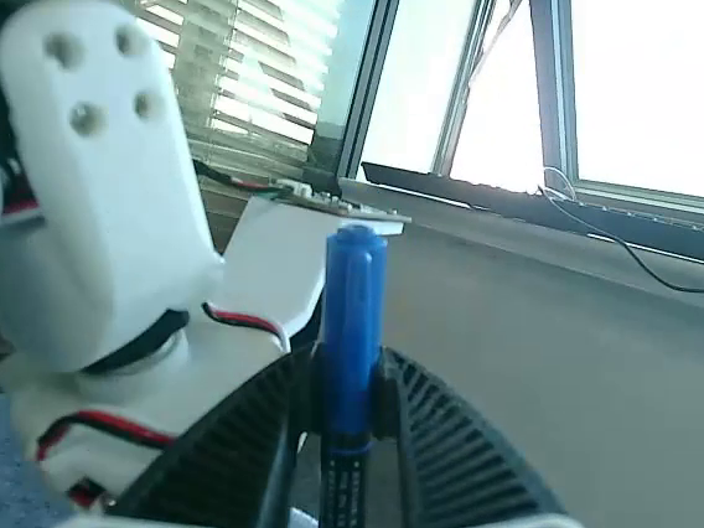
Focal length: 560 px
1. How far does point (553, 326) sit from the blue marker at (352, 315)? A rough figure will do.
45cm
2. The blue marker at (352, 315): more than 8cm from the lens or not?
Yep
3. Distance from camera: which is greater, point (668, 175) or point (591, 286)?
Point (668, 175)
4. Kindly provide the distance between point (668, 175) and point (288, 127). A rough figure will do.
56cm
5. please estimate depth for point (642, 78)
A rough figure will do.
80cm
